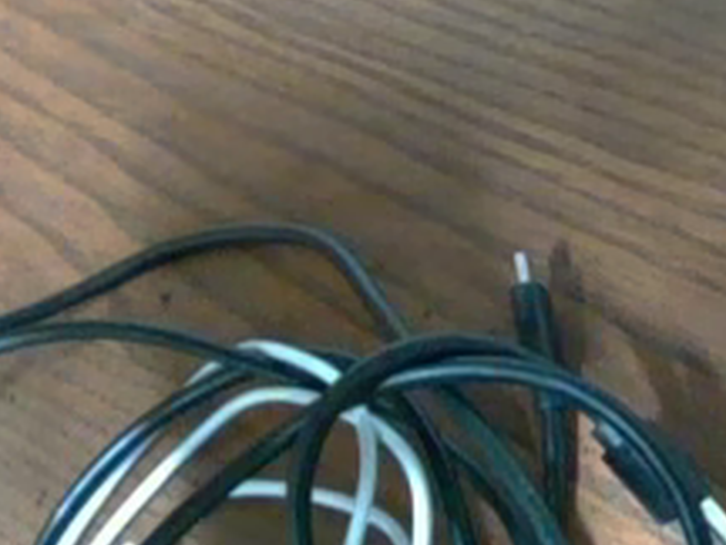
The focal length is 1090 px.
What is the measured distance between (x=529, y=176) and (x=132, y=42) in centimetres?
12.7

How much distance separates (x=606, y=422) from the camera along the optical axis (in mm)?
190

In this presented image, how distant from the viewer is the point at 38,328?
0.281 metres

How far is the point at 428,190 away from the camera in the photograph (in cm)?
25.7

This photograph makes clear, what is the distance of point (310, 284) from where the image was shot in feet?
0.848

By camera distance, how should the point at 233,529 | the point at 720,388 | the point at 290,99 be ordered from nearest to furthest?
the point at 720,388 < the point at 233,529 < the point at 290,99

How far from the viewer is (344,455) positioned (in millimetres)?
234

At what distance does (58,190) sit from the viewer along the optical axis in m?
0.304

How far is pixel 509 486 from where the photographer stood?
0.669 ft

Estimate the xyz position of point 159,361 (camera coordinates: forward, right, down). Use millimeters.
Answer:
(265, -45, 21)

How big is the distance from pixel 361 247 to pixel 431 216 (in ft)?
0.059

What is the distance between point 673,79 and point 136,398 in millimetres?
143

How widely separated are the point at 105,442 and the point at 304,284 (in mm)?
57

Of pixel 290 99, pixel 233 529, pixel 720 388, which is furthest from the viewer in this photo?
pixel 290 99

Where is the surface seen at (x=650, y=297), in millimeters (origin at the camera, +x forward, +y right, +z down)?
(223, 60, 5)

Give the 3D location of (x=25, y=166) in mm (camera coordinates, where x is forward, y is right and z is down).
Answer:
(312, -86, -27)

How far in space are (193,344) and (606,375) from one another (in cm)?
9.6

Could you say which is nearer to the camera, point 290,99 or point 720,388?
point 720,388

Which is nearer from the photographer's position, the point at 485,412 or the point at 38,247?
the point at 485,412

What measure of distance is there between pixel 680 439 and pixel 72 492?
0.438 feet

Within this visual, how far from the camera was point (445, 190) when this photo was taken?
256mm

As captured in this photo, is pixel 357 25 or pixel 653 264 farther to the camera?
pixel 357 25

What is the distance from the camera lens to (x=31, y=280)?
0.292 metres
